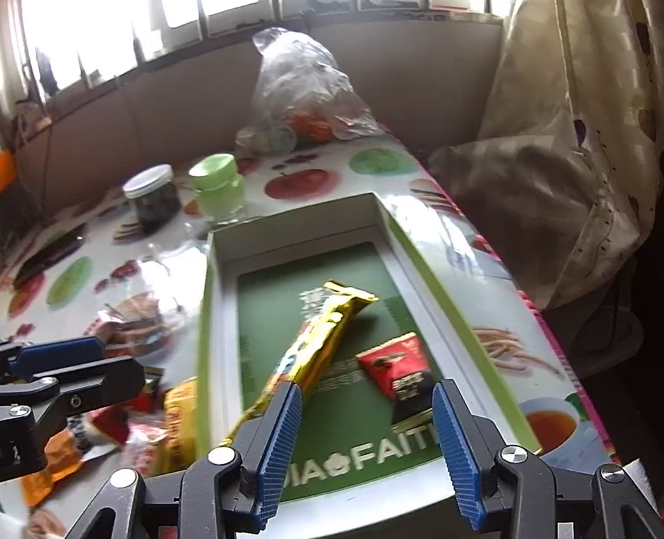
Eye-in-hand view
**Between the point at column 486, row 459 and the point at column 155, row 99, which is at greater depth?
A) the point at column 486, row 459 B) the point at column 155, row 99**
B) the point at column 155, row 99

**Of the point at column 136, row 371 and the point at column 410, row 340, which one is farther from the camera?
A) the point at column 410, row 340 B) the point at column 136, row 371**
A) the point at column 410, row 340

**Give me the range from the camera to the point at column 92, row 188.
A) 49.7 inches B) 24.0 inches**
B) 24.0 inches

